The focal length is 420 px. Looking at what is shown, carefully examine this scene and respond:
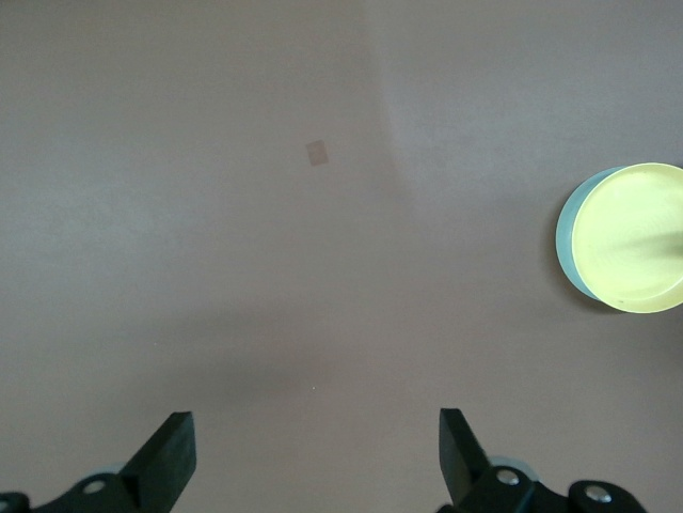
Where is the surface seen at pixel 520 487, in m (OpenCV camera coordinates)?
(0.042, 0.055, 0.099)

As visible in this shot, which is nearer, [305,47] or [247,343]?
[305,47]

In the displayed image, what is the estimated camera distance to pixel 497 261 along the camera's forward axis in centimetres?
55.0

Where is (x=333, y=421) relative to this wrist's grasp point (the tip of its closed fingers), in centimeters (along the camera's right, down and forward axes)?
(-0.6, 16.3, 41.5)

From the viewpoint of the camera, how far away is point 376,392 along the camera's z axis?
0.57 m

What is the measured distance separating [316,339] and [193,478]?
276mm

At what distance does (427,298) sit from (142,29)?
51.3cm

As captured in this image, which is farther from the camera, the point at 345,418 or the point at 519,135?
the point at 345,418

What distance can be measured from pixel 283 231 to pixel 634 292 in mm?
471

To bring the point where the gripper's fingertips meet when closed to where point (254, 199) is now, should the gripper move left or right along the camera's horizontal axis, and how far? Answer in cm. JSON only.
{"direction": "left", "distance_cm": 11.0}

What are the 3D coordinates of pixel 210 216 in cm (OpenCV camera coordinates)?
(-18.0, -6.0, 55.4)

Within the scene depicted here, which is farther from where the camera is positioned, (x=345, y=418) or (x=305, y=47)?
(x=345, y=418)

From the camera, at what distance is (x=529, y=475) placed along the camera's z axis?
1.897ft

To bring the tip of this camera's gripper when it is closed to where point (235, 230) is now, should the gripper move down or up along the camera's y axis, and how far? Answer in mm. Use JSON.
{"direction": "up", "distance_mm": 104}

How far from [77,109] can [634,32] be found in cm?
72.3

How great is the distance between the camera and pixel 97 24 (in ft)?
1.74

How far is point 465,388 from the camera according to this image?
56.9 centimetres

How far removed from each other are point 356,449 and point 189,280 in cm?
33.2

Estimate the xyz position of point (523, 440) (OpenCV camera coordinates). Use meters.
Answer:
(0.250, 0.251, 0.574)

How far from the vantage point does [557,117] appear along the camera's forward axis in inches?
20.80

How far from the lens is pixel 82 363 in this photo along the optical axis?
1.908 feet

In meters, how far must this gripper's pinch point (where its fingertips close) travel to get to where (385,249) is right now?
0.40

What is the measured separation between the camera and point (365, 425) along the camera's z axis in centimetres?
57.9

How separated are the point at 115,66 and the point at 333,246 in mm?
369

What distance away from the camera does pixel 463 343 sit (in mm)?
563
